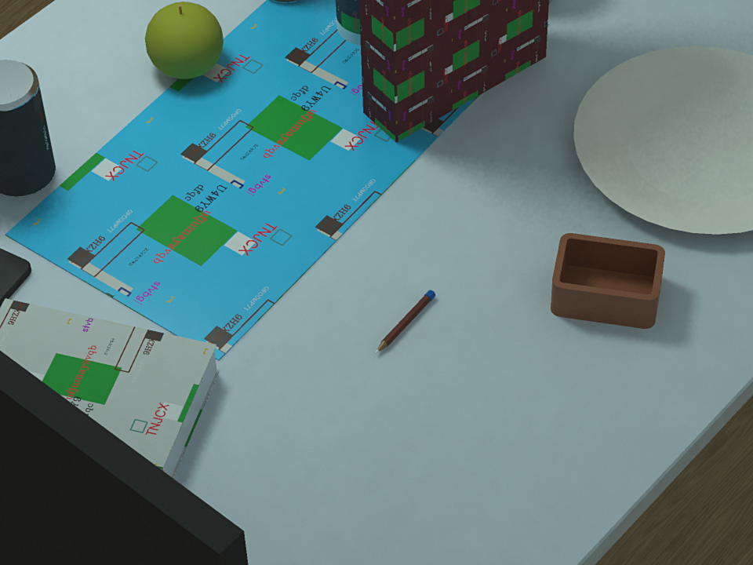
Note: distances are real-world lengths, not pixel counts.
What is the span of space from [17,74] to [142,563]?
0.774 m

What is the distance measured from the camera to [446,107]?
6.672 feet

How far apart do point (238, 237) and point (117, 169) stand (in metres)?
0.148

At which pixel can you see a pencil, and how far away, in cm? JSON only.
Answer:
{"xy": [406, 320], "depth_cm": 186.8}

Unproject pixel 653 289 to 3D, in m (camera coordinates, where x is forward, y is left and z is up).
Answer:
(1.844, -0.242, -0.006)

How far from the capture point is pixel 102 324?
1837 millimetres

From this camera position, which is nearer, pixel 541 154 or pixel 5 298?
pixel 5 298

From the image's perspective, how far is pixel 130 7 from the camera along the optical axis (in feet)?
7.064

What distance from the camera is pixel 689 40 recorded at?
2.103 m

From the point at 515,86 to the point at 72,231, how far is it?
0.456 metres

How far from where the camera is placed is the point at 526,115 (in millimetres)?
2040

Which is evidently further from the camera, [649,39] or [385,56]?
[649,39]

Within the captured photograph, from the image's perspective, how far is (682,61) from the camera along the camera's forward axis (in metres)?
2.062

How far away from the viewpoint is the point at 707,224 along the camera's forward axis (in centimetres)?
192.3

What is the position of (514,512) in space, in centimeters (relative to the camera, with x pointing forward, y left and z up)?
(174.4, -11.4, -19.0)

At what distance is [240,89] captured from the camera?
2.070 metres

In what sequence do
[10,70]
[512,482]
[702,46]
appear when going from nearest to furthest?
1. [512,482]
2. [10,70]
3. [702,46]

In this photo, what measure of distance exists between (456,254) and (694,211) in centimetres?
22.4
